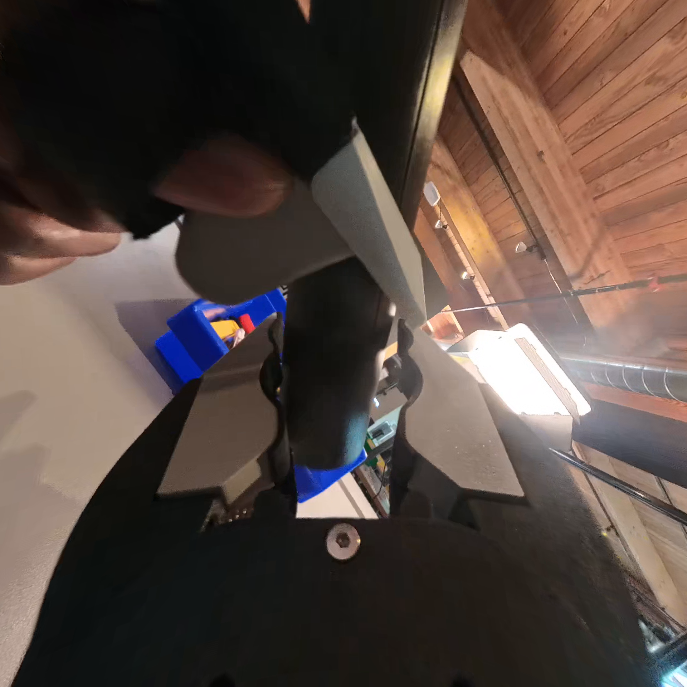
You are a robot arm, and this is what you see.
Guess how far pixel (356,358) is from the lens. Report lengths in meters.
0.110 meters.
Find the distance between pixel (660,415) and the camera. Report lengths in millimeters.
2178 millimeters.
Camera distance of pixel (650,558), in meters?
3.930 meters.
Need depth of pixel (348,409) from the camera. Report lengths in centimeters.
11.9 centimeters.
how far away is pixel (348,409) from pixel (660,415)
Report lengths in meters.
3.199 meters.
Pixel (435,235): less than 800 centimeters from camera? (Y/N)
Y.
